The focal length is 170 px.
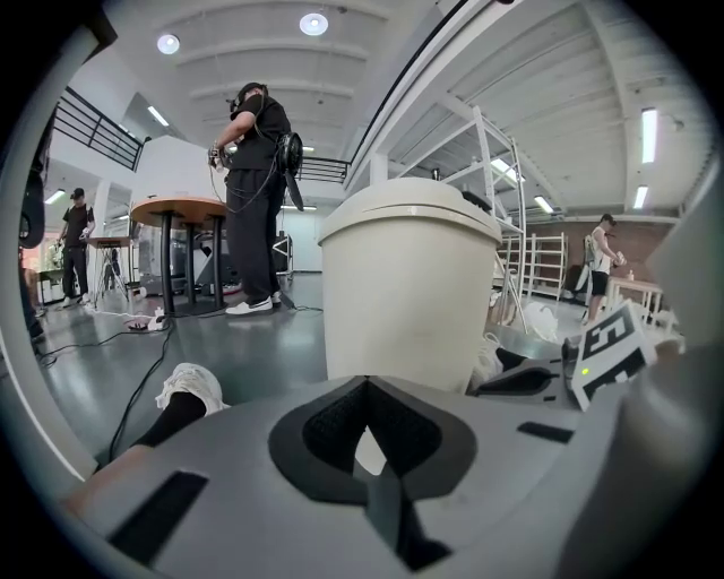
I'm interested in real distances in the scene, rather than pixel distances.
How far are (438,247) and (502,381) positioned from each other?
20.4 centimetres

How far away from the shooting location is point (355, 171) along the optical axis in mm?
3704

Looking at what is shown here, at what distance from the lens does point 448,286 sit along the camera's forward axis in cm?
14.2

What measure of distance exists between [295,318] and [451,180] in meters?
1.69

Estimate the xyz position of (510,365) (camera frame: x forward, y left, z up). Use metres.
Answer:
(0.359, -0.403, -0.207)

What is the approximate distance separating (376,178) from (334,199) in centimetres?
265.5

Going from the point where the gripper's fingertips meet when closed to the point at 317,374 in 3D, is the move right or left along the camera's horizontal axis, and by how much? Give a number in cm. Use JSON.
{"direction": "left", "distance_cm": 15.4}

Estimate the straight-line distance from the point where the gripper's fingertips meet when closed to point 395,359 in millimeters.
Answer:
55

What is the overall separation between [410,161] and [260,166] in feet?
11.20

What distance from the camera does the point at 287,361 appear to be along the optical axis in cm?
55.4

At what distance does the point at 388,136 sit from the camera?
6.866 feet

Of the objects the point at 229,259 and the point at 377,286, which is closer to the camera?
the point at 377,286

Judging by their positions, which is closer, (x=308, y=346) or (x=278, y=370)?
(x=278, y=370)

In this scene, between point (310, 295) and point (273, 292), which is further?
point (310, 295)

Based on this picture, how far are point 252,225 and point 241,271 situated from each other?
0.979ft

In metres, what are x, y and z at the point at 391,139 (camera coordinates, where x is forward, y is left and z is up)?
(2.170, -0.448, 2.405)

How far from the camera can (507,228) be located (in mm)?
1161

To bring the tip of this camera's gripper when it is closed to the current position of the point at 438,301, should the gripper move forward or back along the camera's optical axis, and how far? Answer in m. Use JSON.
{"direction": "forward", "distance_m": 0.034}

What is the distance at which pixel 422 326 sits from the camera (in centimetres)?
14.8

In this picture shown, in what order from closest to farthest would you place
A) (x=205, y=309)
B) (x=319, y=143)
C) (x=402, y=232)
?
1. (x=402, y=232)
2. (x=205, y=309)
3. (x=319, y=143)

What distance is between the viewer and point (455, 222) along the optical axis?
0.13 meters

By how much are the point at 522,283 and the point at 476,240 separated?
1.70 metres

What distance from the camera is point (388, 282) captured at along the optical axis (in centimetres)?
14.8

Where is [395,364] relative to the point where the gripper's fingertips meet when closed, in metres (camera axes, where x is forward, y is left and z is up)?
(0.049, -0.023, -0.020)

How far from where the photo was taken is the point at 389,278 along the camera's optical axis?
5.77 inches

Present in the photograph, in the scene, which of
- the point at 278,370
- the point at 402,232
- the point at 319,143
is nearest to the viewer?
the point at 402,232

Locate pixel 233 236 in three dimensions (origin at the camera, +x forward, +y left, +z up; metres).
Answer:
(0.874, 0.799, 0.330)
